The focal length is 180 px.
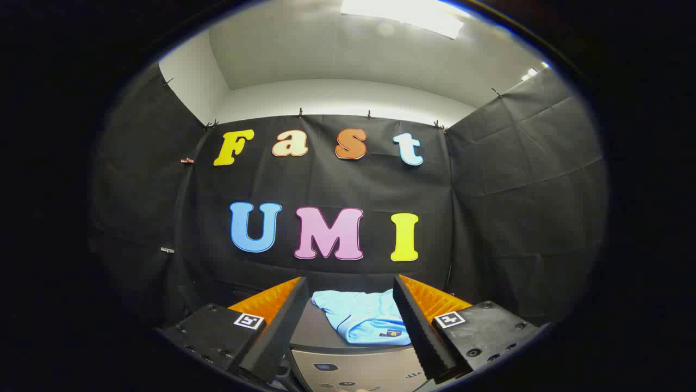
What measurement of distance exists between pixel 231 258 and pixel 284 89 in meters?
2.095

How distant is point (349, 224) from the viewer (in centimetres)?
91.6

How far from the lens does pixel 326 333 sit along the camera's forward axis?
0.922 ft

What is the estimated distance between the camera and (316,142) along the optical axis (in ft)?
3.455

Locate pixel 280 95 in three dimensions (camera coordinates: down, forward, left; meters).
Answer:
(-1.416, 1.561, 0.835)

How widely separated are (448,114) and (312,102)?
1.669 m

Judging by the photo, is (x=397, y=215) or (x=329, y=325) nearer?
(x=329, y=325)

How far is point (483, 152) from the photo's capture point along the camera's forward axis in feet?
2.637

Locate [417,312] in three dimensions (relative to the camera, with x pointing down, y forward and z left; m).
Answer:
(0.074, 0.081, -0.038)

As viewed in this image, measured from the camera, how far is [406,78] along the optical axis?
5.816 feet

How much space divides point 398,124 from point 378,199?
69.2 centimetres

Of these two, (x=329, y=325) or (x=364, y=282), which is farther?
(x=364, y=282)

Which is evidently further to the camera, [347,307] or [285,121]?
[285,121]

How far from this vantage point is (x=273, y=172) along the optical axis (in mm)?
963

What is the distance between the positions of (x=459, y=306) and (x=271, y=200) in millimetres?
985

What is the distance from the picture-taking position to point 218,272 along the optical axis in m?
0.746

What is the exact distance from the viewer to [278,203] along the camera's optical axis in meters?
0.911
